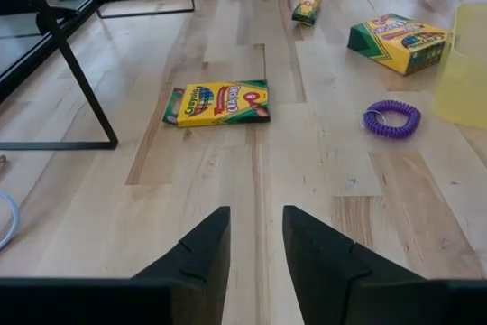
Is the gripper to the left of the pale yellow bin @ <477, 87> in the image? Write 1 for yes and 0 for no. 1
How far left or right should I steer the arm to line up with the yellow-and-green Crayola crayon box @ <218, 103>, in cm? 2.6 left
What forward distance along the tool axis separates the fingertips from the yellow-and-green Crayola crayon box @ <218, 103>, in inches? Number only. 8.9
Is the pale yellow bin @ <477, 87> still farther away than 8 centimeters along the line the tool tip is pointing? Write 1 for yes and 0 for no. 1
